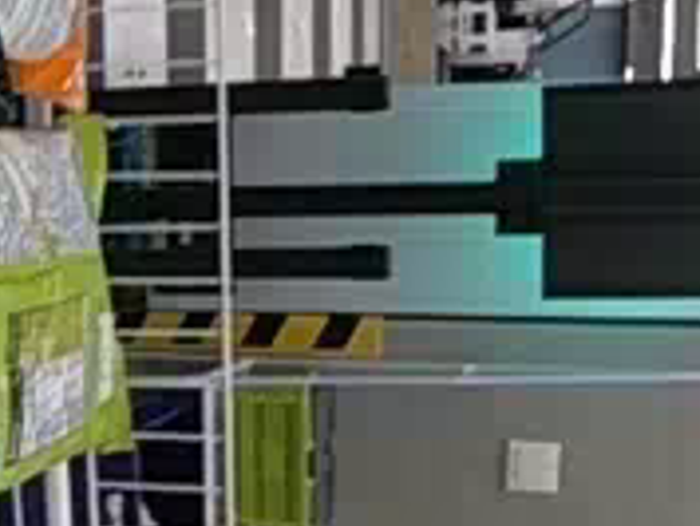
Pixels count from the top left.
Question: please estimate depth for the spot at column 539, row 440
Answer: approx. 200.6 cm

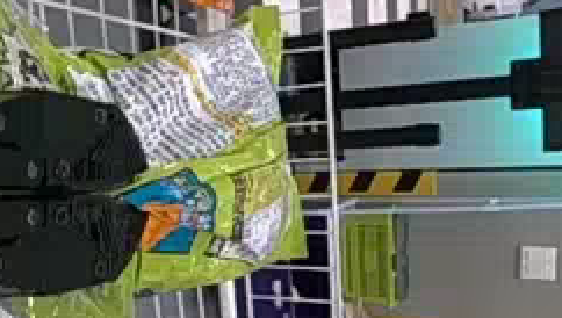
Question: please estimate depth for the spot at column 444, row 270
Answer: approx. 191.4 cm

